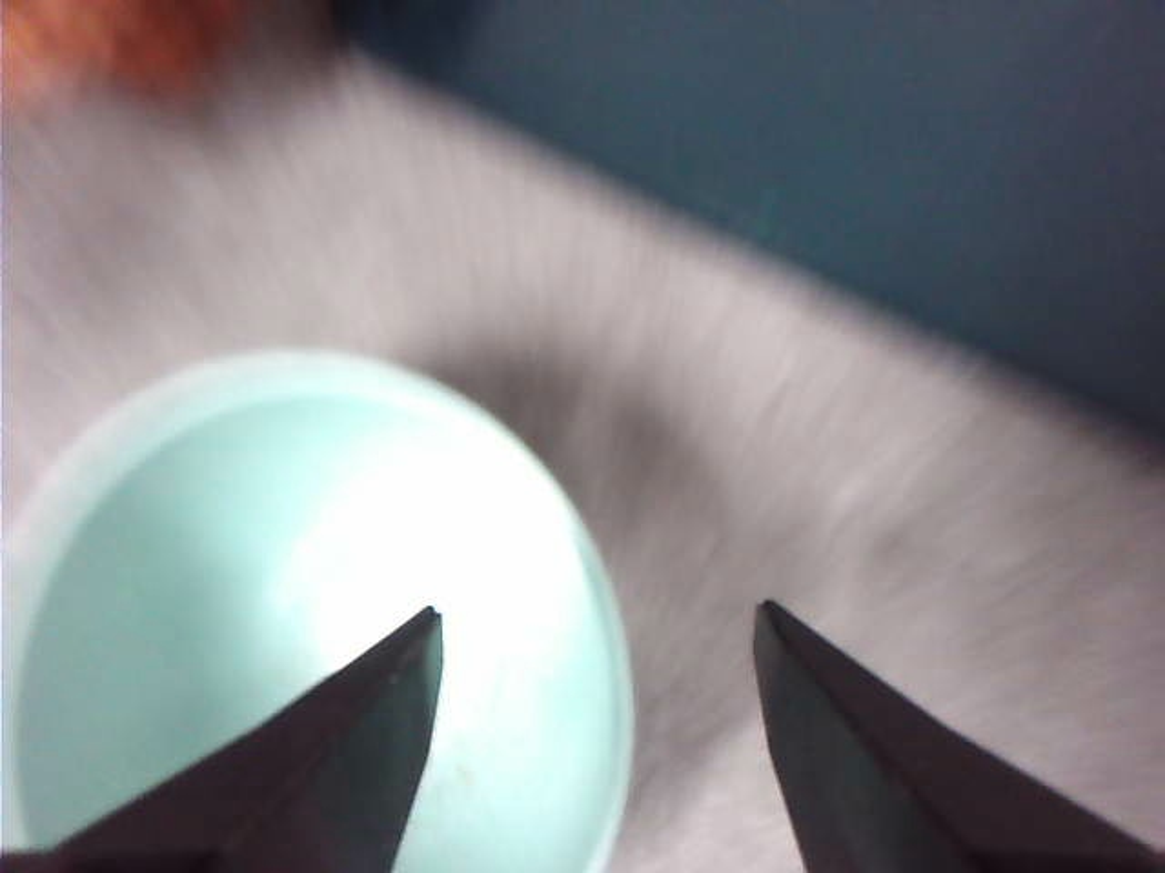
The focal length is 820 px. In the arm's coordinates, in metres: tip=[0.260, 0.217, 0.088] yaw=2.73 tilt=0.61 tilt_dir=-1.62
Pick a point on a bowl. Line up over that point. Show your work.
Bowl: pixel (268, 508)
Spot straight below the gripper: (667, 619)
Error right in the image ≈ -0.086 m
Error up in the image ≈ 0.024 m
Image right, in the arm's axes = (cos(yaw), sin(yaw)) = (cos(2.73), sin(2.73)) = (-0.916, 0.400)
Image up, in the arm's axes = (-sin(yaw), cos(yaw)) = (-0.400, -0.916)
Move = error right × image right + error up × image up = -0.086 × (-0.916, 0.400) + 0.024 × (-0.400, -0.916) = (0.069, -0.056) m
Target = tip + move = (0.260, 0.217) + (0.069, -0.056) = (0.329, 0.161) m
Distance to move = √(0.069² + (-0.056)²) = 0.089 m
Lined up before the move (within 0.02 m)? 0.089 ≥ 0.02, so no
